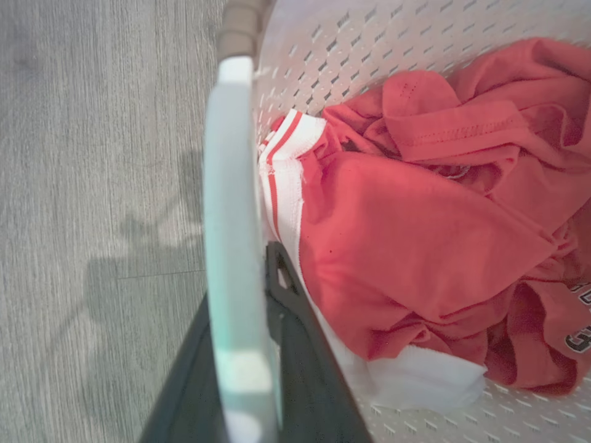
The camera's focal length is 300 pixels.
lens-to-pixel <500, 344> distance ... 8.0 inches
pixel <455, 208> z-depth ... 7.1 inches
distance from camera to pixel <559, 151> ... 7.4 inches
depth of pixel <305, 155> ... 7.0 inches
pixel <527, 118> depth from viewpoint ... 7.3 inches
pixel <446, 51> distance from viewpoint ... 6.9 inches
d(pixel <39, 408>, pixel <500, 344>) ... 12.5 inches
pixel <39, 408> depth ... 7.7 inches
